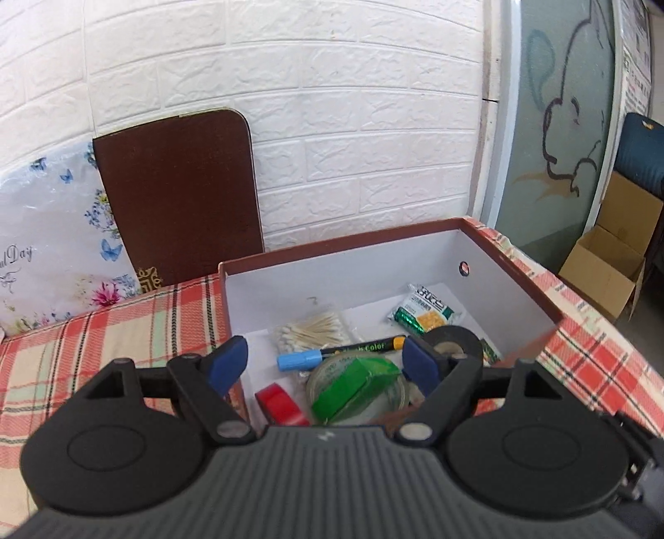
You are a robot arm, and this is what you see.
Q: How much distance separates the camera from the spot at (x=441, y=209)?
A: 61.8cm
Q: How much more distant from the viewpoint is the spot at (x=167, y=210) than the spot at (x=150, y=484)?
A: 33.5cm
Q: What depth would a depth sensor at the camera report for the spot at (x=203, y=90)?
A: 33.1cm
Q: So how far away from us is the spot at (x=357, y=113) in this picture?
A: 43.8cm
